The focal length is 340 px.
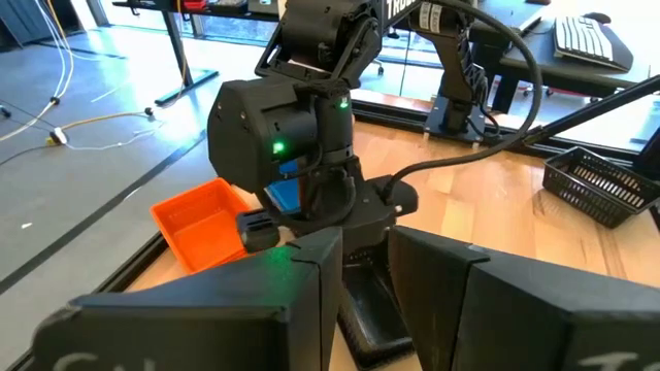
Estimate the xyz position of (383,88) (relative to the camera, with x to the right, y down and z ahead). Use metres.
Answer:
(0.455, -0.912, 3.031)

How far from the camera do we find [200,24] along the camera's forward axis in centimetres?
411.1

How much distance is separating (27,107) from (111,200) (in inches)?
67.92

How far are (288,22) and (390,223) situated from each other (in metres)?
0.188

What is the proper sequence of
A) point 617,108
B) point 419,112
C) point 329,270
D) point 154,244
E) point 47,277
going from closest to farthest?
point 329,270, point 154,244, point 617,108, point 419,112, point 47,277

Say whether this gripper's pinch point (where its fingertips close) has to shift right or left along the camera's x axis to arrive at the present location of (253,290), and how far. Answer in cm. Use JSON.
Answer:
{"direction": "left", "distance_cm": 2.2}

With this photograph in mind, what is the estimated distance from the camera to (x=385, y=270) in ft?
1.415

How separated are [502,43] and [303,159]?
0.954m

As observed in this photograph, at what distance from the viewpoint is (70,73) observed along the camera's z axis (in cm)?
329.8

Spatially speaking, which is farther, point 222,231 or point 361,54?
point 222,231

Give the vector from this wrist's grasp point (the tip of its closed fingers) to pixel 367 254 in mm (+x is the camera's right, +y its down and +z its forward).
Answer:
(35, 67, 328)

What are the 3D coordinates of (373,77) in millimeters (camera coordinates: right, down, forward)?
(395, -1072, 3231)

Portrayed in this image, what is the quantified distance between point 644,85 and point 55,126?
128.71 inches

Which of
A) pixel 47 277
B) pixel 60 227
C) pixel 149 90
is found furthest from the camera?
pixel 149 90

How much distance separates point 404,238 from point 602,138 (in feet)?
2.825

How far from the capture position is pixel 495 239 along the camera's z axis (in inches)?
20.94

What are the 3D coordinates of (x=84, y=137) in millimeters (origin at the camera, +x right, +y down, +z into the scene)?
(-1789, -366, 2375)

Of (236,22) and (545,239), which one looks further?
(236,22)

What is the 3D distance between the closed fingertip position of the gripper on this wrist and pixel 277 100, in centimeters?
15.9

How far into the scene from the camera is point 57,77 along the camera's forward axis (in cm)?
321.6

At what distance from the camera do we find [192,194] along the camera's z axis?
1.677ft

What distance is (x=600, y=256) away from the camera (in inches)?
19.80

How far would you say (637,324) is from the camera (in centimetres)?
3.6

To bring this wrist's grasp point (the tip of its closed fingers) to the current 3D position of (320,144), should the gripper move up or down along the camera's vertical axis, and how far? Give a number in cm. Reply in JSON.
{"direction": "up", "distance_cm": 5.5}

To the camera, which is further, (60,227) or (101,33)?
(101,33)

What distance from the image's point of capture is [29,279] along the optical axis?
55.13 inches

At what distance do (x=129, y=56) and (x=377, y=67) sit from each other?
277.6cm
